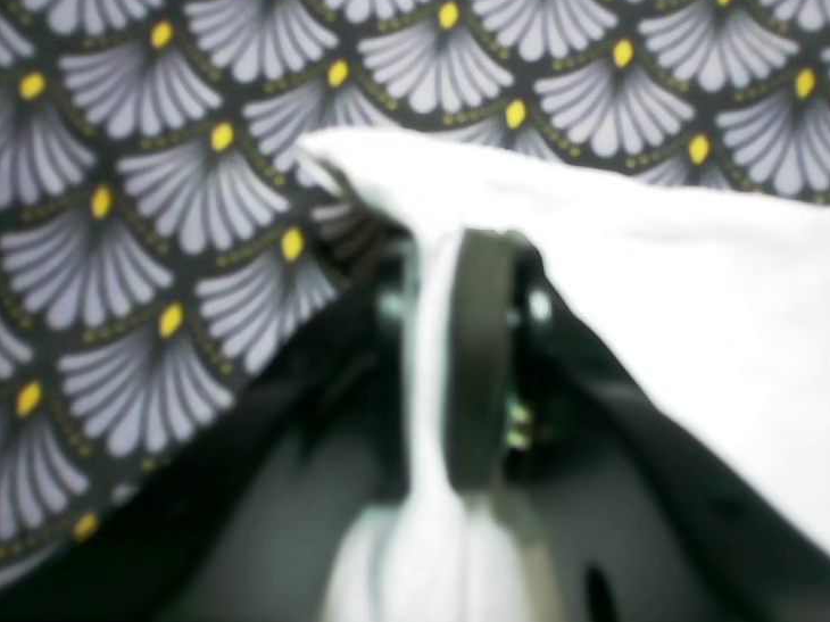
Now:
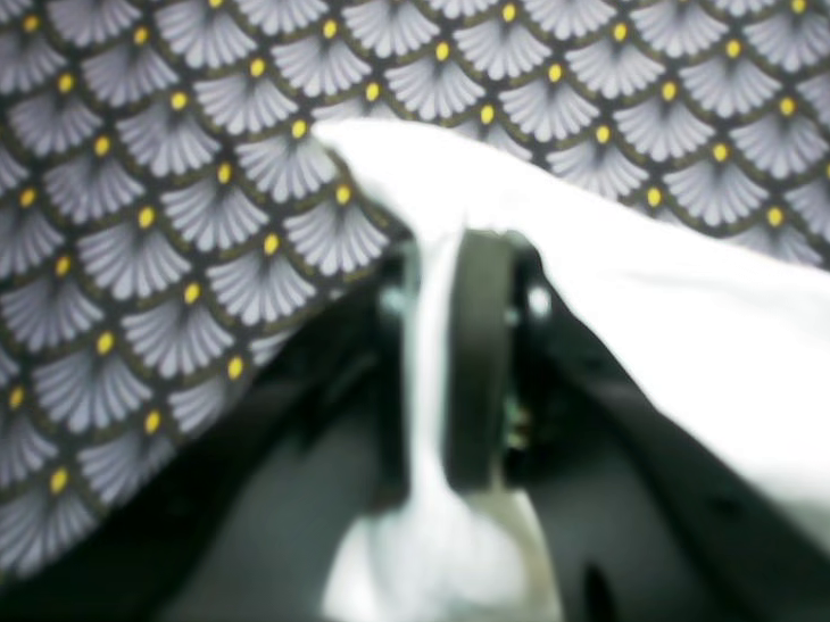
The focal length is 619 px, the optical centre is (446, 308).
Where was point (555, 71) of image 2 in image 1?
[626, 52]
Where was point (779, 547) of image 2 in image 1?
on the gripper
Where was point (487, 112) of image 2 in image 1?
[518, 114]
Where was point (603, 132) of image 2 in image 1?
[702, 150]
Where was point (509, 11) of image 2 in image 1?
out of view
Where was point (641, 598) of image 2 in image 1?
on the gripper
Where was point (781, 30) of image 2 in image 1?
out of view
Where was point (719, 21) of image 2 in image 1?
out of view
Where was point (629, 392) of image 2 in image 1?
on the gripper
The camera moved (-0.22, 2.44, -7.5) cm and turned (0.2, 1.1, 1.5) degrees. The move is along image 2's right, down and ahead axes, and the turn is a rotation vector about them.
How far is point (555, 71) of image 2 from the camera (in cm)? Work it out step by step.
Same point in image 1: (626, 52)
Lens distortion: small
Corrected for the turn = (626, 52) rotated by (-0.2, -1.1, -1.5) degrees = (606, 51)
Shift in x = 606 - 555 = 51 px
Pixels from centre = 606 - 446 = 160 px
Depth = (focal length * move right - pixels from centre * move ahead) / shift = (619 * (-0.22) - 160 * (-7.5)) / 51 = (-136.18 - (-1200)) / 51 = 1063.82 / 51 = 20.9 cm
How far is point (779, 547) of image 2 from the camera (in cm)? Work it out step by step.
Same point in image 1: it moves with the camera, so can't triangulate
Depth by eye ~ 5.8 cm
